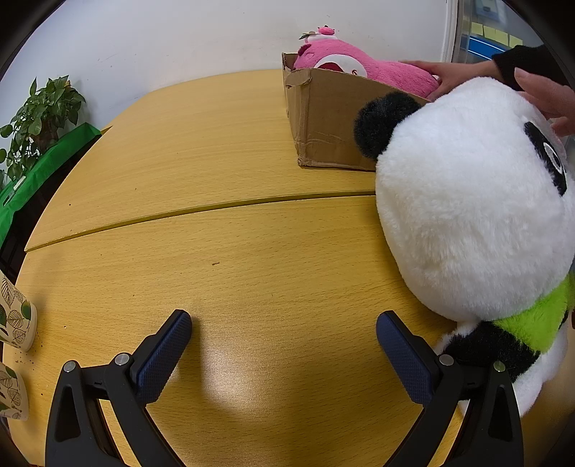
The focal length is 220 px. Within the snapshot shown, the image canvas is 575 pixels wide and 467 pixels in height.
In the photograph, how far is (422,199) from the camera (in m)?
0.08

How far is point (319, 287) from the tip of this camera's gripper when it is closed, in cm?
2.4

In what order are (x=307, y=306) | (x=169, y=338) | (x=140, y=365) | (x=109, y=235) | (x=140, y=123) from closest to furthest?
(x=140, y=365), (x=169, y=338), (x=307, y=306), (x=109, y=235), (x=140, y=123)

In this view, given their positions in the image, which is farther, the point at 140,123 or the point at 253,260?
the point at 140,123

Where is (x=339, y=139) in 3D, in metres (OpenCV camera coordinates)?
(0.048, -0.094, 0.173)

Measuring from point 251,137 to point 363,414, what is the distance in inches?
10.67

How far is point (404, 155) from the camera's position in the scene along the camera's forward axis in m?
0.08

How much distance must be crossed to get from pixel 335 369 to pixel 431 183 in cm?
9.6

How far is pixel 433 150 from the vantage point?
0.219 feet

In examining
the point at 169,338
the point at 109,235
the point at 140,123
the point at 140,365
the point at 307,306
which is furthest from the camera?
the point at 140,123

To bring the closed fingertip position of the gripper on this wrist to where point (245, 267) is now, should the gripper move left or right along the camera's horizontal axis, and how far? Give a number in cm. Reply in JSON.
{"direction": "left", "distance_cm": 2.3}

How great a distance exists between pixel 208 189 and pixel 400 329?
17.1 centimetres

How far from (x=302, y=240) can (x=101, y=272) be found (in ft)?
0.51

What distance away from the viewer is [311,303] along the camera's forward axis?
118 mm

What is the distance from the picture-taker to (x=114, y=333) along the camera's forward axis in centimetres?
10.1

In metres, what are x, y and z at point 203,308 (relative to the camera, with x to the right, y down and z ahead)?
(-0.045, 0.034, 0.115)

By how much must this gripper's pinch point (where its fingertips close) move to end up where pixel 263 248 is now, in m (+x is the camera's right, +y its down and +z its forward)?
(-0.013, -0.034, 0.010)

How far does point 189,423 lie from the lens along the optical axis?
0.08 meters

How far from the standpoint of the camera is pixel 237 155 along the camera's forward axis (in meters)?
0.21

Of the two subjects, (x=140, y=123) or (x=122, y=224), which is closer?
(x=122, y=224)

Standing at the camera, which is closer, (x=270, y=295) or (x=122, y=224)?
(x=270, y=295)

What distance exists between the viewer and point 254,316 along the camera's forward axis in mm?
114

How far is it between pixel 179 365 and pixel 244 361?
0.119ft

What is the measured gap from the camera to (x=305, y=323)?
112 mm

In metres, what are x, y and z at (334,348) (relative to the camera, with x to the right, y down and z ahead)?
(0.025, 0.053, 0.103)

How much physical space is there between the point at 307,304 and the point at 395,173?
82 mm

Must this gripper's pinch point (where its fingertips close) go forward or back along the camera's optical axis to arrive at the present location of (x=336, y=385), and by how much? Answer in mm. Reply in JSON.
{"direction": "back", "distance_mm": 39}
